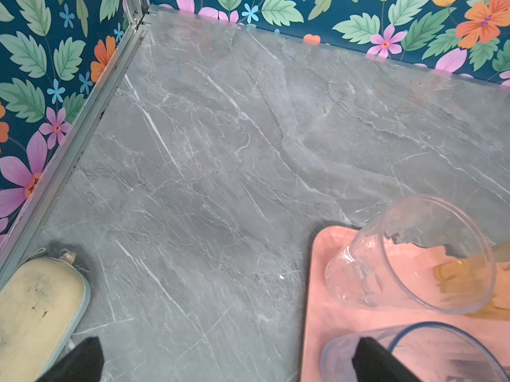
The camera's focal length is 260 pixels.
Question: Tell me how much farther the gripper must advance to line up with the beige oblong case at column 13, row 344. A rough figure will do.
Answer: Approximately 9cm.

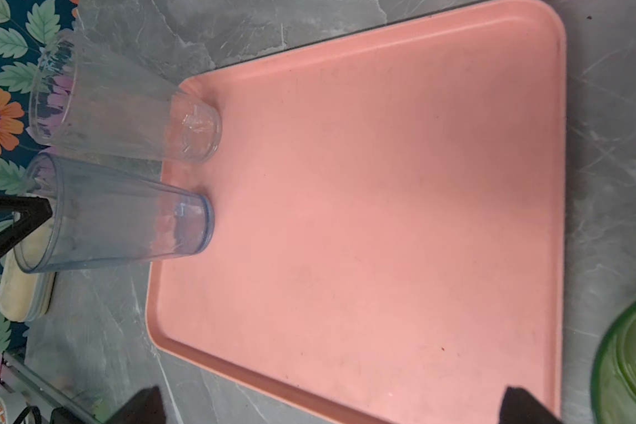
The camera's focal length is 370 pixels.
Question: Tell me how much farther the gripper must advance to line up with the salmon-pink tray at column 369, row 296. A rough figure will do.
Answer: Approximately 15cm.

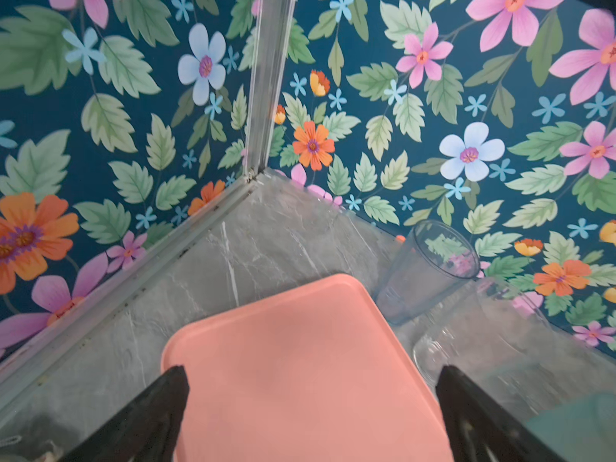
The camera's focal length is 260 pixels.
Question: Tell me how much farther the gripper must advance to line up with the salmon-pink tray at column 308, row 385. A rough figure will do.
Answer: Approximately 13cm.

